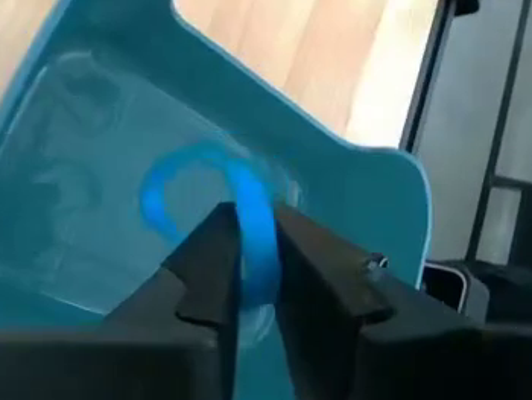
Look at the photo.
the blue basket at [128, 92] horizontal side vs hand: left
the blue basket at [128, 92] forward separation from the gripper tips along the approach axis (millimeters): 77
